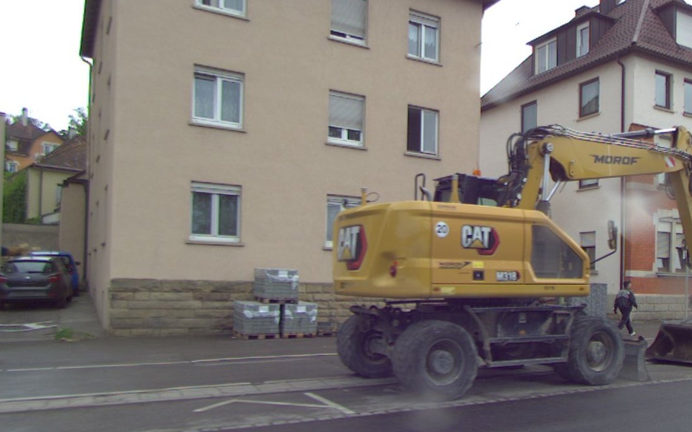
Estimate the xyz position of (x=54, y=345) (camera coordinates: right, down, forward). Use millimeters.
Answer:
(-5549, 2431, 12905)

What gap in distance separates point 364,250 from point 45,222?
3153 cm

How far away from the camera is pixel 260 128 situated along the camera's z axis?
16818mm

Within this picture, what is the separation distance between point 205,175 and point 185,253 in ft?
6.33

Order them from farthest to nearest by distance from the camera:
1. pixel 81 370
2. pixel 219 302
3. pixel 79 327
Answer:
pixel 219 302 → pixel 79 327 → pixel 81 370

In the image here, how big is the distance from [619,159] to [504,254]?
152 inches

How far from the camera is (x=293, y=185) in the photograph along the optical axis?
17.0 meters

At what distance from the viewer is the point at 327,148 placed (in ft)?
57.4

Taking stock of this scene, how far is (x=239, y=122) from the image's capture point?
1661 cm

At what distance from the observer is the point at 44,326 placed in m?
15.0

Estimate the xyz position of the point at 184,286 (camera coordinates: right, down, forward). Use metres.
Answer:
(-3.82, 1.64, 15.69)

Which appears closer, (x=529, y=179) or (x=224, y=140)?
(x=529, y=179)

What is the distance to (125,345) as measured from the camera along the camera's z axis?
12.9 m

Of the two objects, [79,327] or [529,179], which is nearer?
[529,179]

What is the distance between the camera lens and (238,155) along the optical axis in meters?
16.5

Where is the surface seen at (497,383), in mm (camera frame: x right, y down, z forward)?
(2164, 2316, 8670)

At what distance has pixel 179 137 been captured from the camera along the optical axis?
16.0m

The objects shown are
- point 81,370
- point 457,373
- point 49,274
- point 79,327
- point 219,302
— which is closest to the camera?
point 457,373

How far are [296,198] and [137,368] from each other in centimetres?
772

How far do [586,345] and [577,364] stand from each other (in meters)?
0.34

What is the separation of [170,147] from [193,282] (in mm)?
3133

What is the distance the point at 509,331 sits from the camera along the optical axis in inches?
327
